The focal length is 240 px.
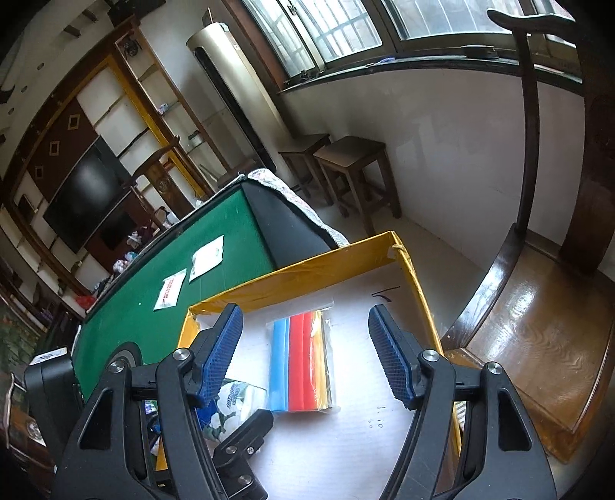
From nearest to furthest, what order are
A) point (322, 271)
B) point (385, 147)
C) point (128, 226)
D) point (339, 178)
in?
point (322, 271) → point (385, 147) → point (339, 178) → point (128, 226)

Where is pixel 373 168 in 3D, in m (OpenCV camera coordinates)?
(0.395, -0.487, 1.254)

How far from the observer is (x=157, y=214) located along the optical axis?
2.281m

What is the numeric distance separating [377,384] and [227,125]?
2456mm

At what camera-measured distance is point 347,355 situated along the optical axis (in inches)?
6.66

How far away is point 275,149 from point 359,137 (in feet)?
3.168

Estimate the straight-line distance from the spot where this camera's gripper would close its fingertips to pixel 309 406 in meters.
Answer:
0.069

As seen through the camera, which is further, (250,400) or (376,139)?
(376,139)

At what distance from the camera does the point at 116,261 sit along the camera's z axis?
2.321 m

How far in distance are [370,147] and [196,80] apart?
6.029 feet

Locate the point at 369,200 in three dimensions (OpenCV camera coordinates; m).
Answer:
(0.403, -0.334, 1.421)

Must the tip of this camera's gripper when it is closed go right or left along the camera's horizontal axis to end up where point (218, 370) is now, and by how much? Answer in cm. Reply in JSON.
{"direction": "left", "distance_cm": 3.5}

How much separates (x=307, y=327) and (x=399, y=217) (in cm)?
134.3

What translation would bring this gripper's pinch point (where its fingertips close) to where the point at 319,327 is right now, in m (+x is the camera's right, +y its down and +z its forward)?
(0.011, 0.022, 0.052)

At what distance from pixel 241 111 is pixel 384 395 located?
2.150 metres

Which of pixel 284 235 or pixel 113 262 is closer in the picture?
pixel 284 235

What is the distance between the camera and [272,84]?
170.8cm

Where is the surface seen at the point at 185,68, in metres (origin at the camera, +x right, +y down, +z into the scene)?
(-1.130, -1.767, 1.529)

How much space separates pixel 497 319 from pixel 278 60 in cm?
227.0

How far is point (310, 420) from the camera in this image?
0.479 feet

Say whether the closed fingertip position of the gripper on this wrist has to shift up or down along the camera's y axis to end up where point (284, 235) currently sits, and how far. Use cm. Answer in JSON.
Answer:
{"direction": "up", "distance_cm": 6.3}

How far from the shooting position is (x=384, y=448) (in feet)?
0.364

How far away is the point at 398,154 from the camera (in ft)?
3.394

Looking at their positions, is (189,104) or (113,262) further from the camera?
(113,262)

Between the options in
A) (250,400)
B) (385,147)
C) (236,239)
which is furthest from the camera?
(385,147)

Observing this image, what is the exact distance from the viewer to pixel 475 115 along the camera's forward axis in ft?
1.593

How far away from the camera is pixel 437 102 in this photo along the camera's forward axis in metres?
0.594
